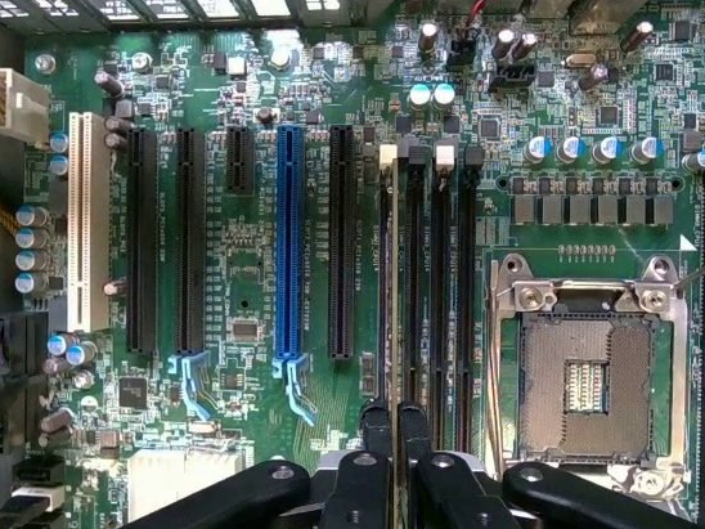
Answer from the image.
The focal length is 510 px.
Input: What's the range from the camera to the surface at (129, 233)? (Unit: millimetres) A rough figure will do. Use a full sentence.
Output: The distance between the lens and the surface at (129, 233) is 200mm.
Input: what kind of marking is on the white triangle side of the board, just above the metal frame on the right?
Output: there's a row of small round metal contacts printed on the green board above the frame.
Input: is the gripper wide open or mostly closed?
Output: it's mostly closed, with its two black fingers close together around a thin upright strip.
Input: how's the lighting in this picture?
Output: bright enough to see clearly
